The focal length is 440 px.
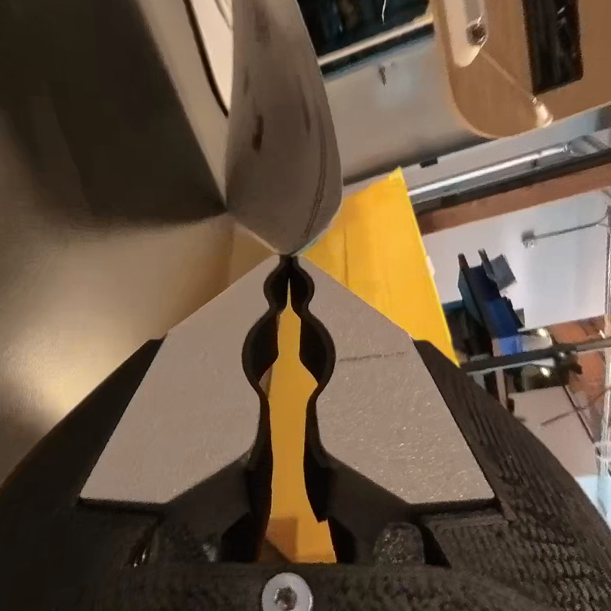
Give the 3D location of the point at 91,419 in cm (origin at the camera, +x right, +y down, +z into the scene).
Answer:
(-3.8, 2.0, 7.7)

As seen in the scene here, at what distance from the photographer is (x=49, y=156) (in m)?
0.12

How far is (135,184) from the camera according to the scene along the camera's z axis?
163 millimetres

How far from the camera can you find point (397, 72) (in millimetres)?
3615

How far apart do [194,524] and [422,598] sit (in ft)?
0.11

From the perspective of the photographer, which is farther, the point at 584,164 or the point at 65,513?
the point at 584,164

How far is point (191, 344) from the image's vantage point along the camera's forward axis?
9.5cm

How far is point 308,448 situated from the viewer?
0.07 meters

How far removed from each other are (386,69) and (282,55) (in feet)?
13.13

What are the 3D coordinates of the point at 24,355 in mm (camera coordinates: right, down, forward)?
(-68, 12, 103)

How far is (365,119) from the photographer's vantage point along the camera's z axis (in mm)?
3851

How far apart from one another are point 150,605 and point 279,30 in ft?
0.47

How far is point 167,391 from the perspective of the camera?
83 mm

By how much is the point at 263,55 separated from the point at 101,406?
0.395 feet

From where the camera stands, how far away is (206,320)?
0.336 ft

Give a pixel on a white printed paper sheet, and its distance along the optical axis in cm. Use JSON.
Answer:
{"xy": [266, 93], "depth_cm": 14.7}
